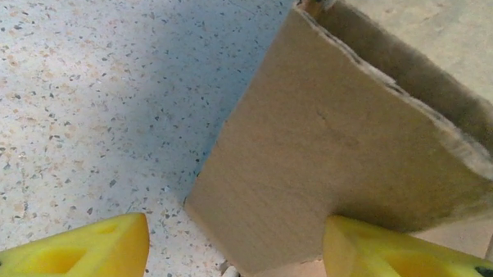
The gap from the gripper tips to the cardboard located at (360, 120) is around 5.0 cm.
